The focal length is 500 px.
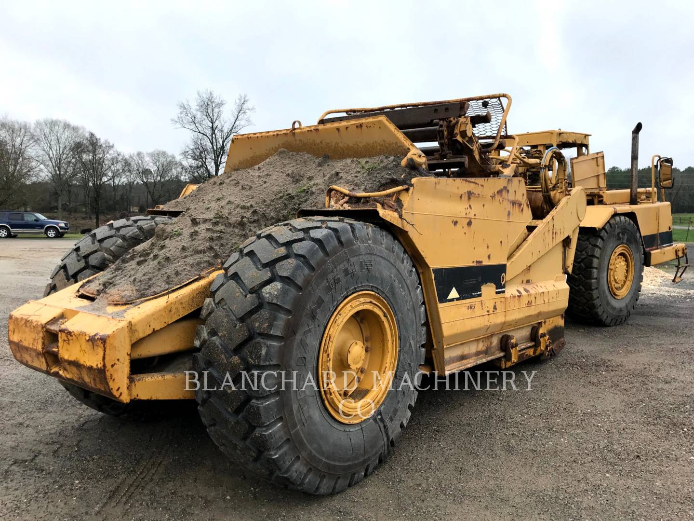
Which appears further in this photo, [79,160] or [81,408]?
[79,160]

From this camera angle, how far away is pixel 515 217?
13.8 ft

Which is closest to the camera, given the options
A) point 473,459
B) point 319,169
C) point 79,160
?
point 473,459

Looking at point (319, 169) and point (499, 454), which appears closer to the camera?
point (499, 454)

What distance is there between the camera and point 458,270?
3.57 metres

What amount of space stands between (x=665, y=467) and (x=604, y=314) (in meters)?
4.03

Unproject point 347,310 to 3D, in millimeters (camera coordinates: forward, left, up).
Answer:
(2746, -1, -279)

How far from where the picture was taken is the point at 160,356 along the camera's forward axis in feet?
9.43

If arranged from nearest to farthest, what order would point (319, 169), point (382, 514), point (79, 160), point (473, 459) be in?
point (382, 514), point (473, 459), point (319, 169), point (79, 160)

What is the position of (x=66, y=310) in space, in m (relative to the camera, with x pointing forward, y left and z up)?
(2.65, 1.50, -0.27)

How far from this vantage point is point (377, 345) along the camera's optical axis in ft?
10.1

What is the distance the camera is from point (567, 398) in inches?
166

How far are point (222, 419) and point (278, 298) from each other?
0.66m

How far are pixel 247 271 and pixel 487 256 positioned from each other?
6.94 feet

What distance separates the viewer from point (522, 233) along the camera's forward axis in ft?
14.6

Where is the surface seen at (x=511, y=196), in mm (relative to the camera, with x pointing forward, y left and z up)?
(4125, -1365, 531)

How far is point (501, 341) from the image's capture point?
4.32 meters

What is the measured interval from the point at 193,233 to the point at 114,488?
154cm

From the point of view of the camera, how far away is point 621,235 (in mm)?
6965

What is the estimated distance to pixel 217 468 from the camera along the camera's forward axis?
2.97 metres

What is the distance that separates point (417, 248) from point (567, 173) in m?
3.50

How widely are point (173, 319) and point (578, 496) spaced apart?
2.41 m

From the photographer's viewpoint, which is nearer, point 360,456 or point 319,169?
point 360,456
